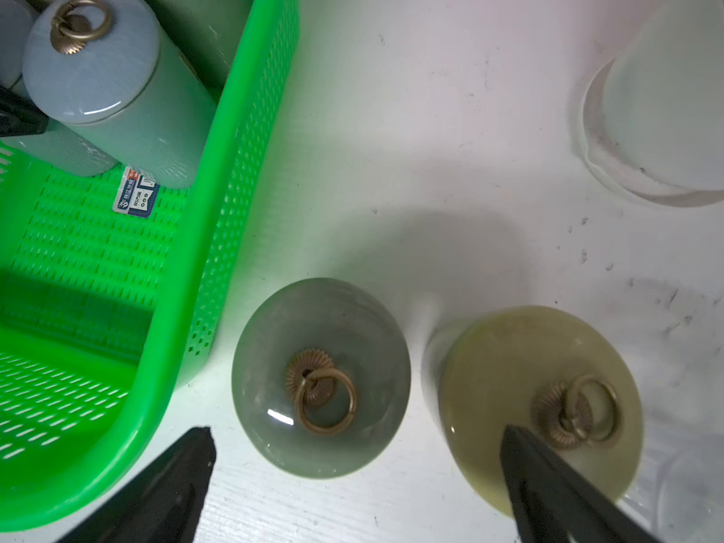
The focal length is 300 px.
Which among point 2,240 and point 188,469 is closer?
point 188,469

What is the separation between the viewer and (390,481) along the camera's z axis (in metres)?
0.201

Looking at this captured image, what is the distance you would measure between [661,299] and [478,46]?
0.222 meters

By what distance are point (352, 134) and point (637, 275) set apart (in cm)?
22.6

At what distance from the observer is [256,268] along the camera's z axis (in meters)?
0.229

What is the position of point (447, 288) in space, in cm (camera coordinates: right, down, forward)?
(6.1, 1.1, 22.0)

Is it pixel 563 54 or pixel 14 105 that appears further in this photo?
pixel 563 54

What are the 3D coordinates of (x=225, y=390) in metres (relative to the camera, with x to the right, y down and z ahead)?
(-0.098, 0.079, 0.216)

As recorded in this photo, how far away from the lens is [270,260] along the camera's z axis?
23.0 cm

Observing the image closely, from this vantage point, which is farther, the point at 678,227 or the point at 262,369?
the point at 678,227

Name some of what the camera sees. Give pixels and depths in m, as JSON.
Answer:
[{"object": "table", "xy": [435, 140], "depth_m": 0.239}]

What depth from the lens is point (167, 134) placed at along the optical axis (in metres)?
0.189

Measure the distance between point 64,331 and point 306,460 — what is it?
23.2cm

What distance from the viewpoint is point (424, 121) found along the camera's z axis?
243mm

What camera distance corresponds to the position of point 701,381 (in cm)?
20.1

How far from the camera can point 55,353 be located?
22.0cm

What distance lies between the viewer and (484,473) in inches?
4.70

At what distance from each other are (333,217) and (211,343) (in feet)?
0.397
